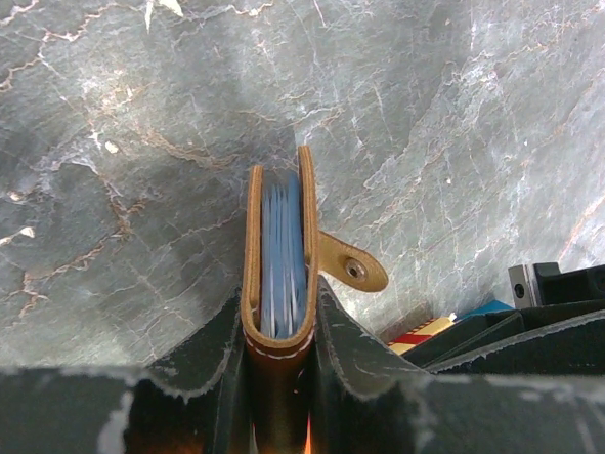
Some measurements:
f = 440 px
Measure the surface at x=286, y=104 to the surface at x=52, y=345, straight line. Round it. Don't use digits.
Eleven centimetres.
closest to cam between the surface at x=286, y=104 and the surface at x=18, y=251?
The surface at x=18, y=251.
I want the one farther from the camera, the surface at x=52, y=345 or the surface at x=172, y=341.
The surface at x=172, y=341.
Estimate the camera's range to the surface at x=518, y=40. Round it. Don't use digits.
Twenty-two centimetres.
